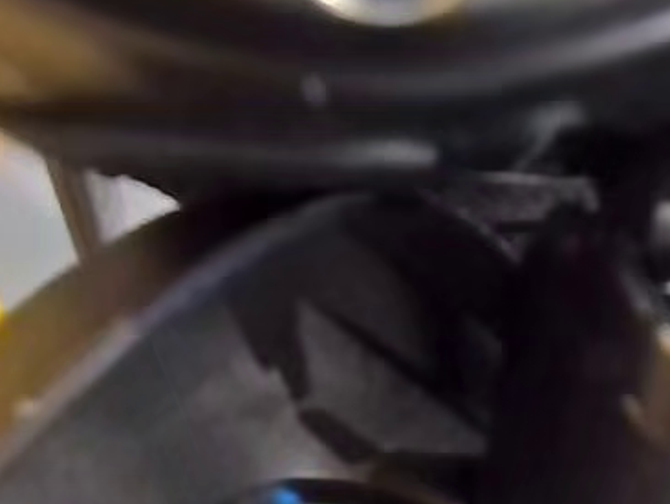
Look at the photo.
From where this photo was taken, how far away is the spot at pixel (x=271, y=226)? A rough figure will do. Approximately 0.06 m.
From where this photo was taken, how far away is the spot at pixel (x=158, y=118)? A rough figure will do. Approximately 0.06 m.
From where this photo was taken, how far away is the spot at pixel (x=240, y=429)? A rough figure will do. Approximately 0.08 m.
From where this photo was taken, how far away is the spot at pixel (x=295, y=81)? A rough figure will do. Approximately 0.05 m.
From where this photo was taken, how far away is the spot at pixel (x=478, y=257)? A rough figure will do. Approximately 0.07 m.
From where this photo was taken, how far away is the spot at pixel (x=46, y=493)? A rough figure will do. Approximately 0.07 m.
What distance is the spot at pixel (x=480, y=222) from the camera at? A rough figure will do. Approximately 0.07 m.
